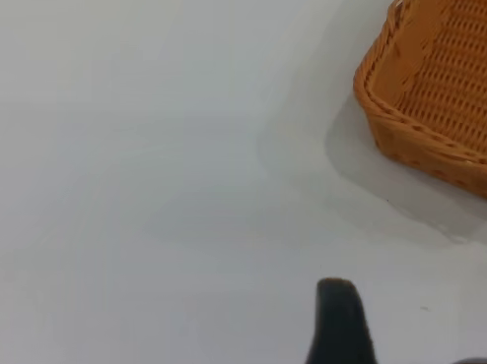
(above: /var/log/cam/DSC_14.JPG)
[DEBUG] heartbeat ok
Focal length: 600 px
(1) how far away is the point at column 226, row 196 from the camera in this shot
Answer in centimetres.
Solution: The camera is 51.8 centimeters from the point at column 226, row 196.
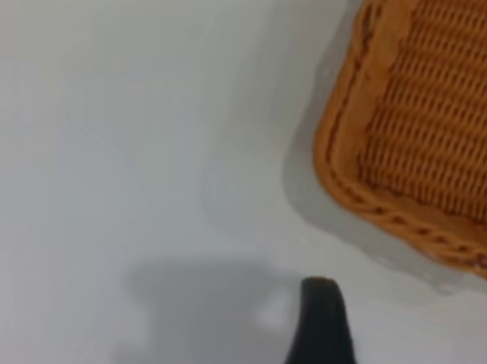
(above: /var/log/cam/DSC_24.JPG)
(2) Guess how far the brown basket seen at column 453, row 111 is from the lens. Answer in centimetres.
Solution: I'd say 43.5 centimeters.
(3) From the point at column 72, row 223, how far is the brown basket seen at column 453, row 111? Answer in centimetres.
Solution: Somewhere around 28.4 centimeters.
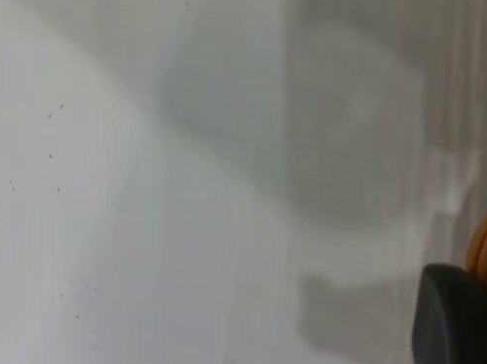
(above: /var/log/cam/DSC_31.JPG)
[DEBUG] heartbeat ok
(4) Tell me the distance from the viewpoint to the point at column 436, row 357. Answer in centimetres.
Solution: 11.1 centimeters or so.
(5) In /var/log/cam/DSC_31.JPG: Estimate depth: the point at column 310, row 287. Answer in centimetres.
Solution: The camera is 18.5 centimeters from the point at column 310, row 287.
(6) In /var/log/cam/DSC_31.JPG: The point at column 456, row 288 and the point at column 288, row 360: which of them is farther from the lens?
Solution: The point at column 288, row 360 lies farther out.
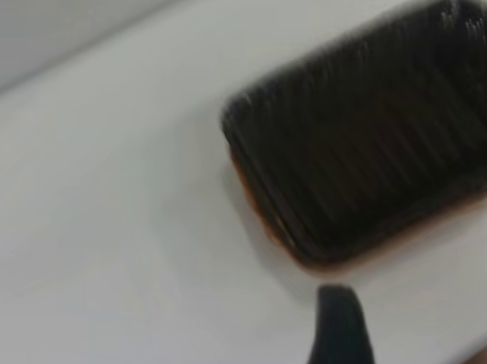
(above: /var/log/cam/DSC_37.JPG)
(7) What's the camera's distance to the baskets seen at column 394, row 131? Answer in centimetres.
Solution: The camera is 63.8 centimeters from the baskets seen at column 394, row 131.
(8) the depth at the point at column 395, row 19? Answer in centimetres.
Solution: Roughly 62.4 centimeters.
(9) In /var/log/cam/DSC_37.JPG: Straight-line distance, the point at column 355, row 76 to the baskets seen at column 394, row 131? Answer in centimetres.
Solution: Roughly 7.2 centimeters in a straight line.
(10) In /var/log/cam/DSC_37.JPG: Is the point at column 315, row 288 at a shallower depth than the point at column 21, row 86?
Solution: yes
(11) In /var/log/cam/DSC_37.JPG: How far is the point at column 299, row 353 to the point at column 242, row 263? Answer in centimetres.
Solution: Close to 11.0 centimeters.
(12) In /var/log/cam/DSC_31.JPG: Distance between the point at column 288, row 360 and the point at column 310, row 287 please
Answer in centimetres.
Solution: It's about 2.6 centimeters.
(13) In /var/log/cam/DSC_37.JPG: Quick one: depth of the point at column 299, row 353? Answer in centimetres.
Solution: I'd say 61.6 centimeters.
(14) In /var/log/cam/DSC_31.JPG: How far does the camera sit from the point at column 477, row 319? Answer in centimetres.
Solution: Roughly 10.6 centimeters.
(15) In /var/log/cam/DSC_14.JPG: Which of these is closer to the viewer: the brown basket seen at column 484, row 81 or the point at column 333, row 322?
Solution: The closer one is the point at column 333, row 322.
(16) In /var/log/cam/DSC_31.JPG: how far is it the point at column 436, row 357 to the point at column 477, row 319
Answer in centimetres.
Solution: I'd say 1.1 centimeters.
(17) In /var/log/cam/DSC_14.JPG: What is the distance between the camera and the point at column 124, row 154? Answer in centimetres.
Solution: The point at column 124, row 154 sits about 53.6 centimeters away.
